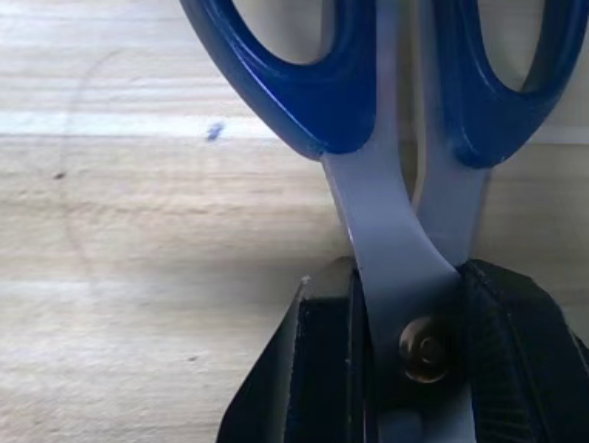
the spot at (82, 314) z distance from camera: 0.108 metres.
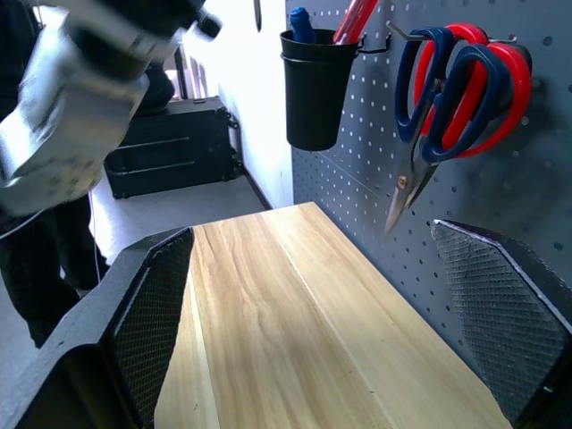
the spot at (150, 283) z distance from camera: 0.071 metres.
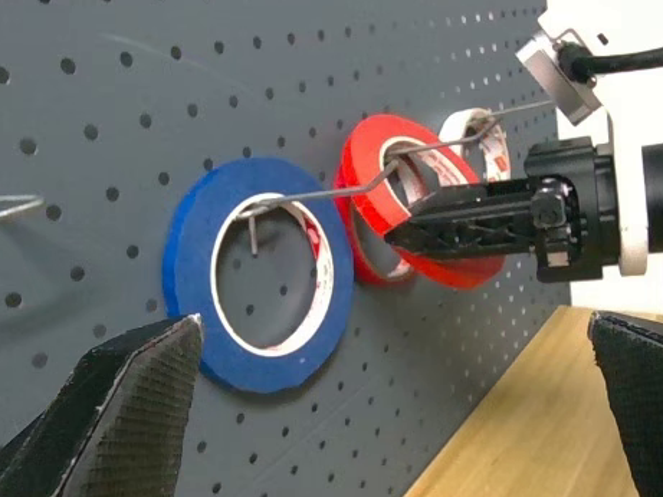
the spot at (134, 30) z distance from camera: 0.231 metres.
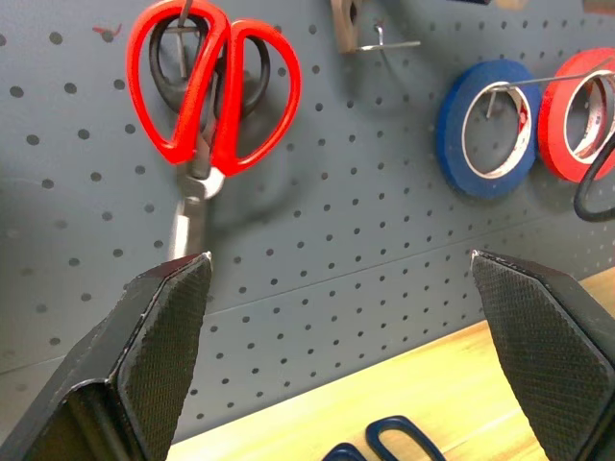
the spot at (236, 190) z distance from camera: 0.258 metres.
